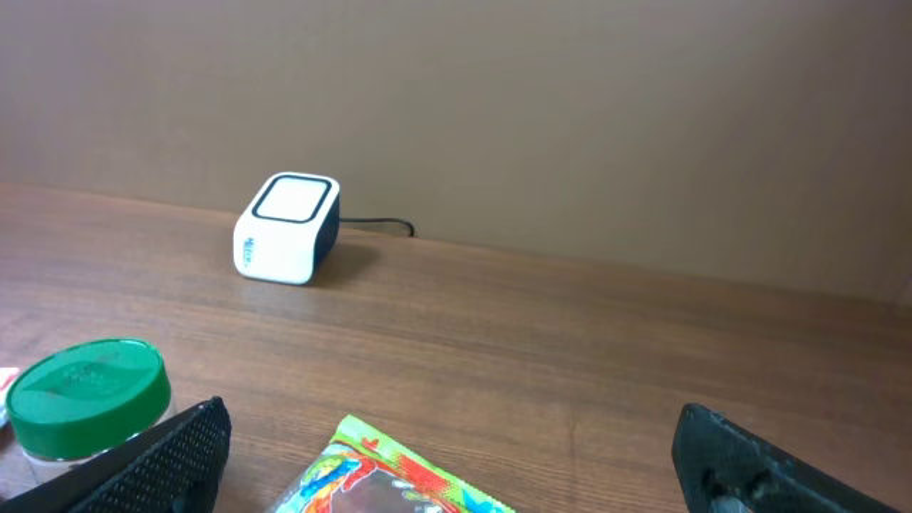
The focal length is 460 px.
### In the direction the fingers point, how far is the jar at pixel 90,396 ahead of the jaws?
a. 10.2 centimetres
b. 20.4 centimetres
a

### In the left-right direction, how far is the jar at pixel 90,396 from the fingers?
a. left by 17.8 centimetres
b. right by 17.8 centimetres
a

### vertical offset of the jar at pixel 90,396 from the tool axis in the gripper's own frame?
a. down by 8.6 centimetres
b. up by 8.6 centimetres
a

